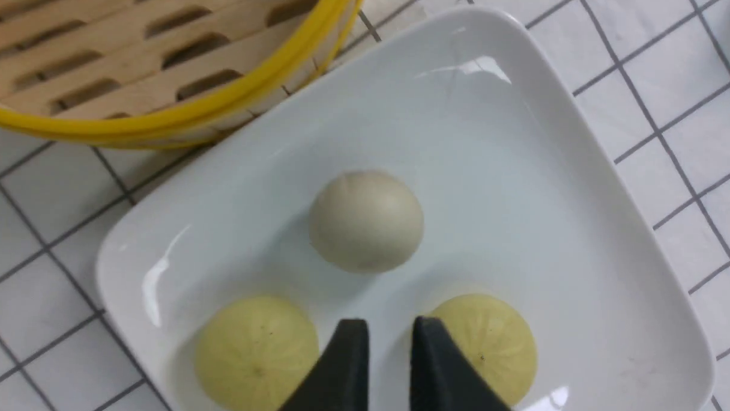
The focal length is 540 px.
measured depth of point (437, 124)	0.26m.
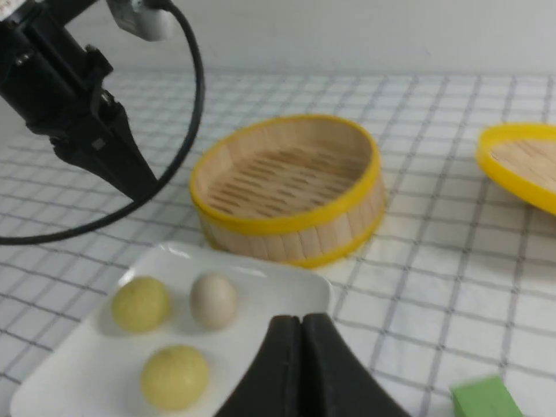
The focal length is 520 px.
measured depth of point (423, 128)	0.73m.
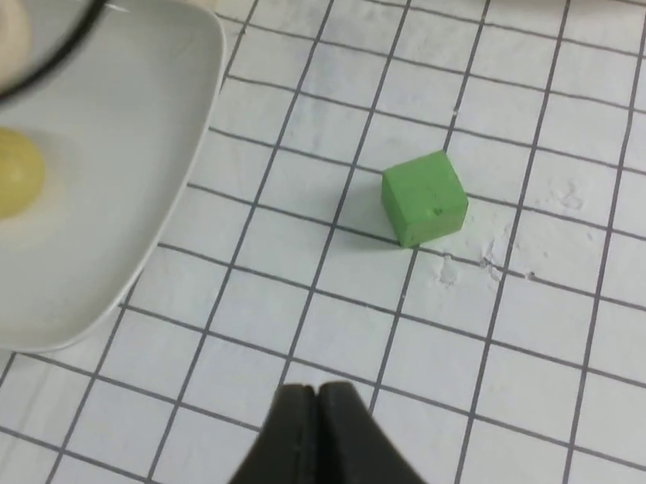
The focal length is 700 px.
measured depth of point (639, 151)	0.41m.
